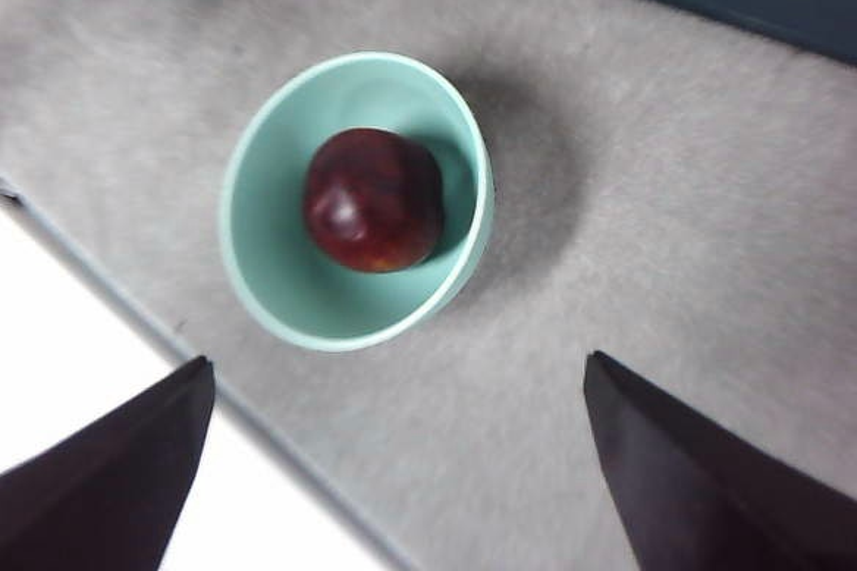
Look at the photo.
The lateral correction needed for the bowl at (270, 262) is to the left.
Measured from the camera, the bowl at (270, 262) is 287 mm away.
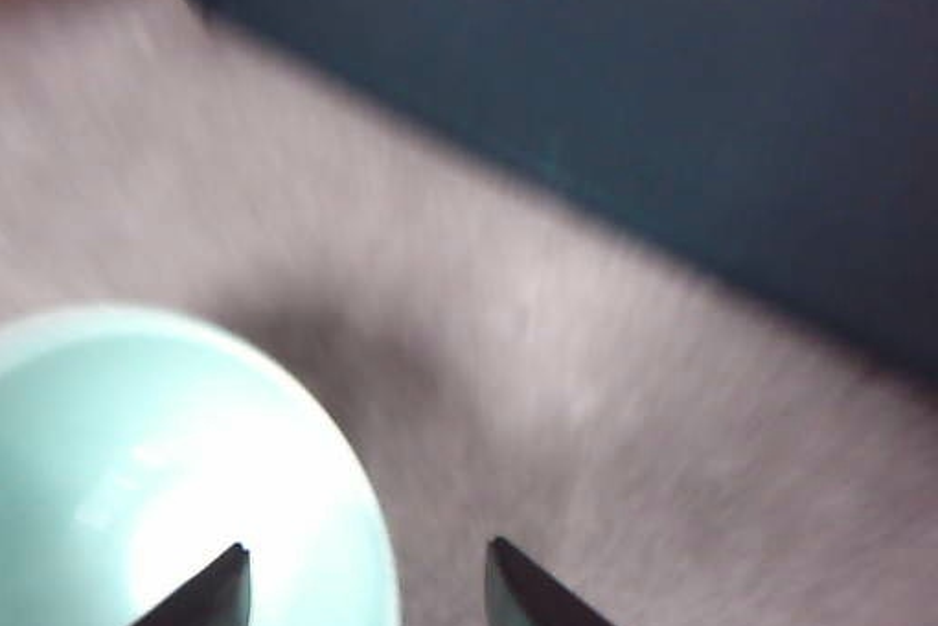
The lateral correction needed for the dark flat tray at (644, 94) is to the right.
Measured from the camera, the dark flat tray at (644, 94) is 204 mm away.
